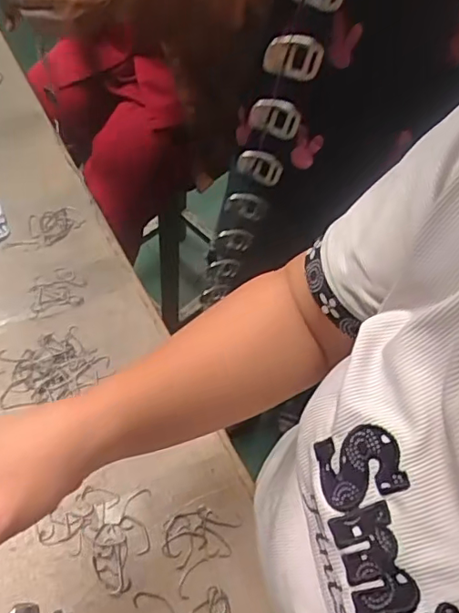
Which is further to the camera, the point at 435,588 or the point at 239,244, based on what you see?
the point at 239,244

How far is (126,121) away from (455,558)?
2.489 ft

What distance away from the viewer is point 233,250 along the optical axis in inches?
23.28

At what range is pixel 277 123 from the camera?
17.44 inches

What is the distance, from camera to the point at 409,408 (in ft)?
0.87

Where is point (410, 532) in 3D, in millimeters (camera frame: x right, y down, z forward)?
(82, 102, 253)

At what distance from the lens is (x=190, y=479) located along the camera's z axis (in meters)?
0.49

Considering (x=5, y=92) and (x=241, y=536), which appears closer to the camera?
(x=241, y=536)

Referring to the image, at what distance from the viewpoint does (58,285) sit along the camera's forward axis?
0.59 metres

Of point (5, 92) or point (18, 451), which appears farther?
point (5, 92)

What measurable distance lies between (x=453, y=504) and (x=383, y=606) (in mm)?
59

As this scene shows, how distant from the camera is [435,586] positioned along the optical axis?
0.24 meters

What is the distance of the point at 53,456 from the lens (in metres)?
0.26

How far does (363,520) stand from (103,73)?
2.697 ft

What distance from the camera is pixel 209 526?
1.543ft

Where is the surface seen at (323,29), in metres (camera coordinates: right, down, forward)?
(0.085, -0.252, 0.517)

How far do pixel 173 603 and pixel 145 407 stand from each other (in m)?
0.22

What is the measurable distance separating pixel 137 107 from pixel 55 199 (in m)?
0.27

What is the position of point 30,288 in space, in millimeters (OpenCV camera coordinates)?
(-213, -19, 585)

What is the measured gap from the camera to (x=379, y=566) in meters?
0.26

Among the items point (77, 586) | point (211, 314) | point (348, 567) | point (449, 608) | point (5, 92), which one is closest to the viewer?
point (449, 608)

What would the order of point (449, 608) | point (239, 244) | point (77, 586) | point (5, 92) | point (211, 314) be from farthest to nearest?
point (5, 92), point (239, 244), point (77, 586), point (211, 314), point (449, 608)

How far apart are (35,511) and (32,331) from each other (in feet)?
1.10
